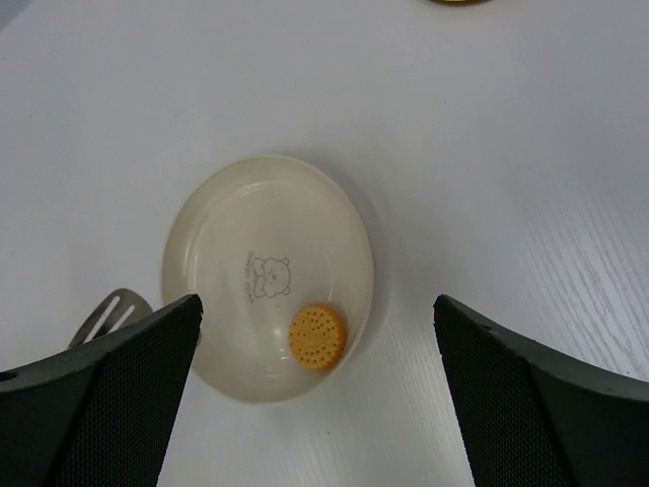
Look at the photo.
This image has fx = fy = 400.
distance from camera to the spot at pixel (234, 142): 36.6 cm
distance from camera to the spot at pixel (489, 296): 26.8 cm
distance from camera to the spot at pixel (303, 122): 33.8 cm
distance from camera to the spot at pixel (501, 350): 9.4 cm
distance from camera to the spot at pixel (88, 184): 44.5 cm
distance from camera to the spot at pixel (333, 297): 30.6 cm
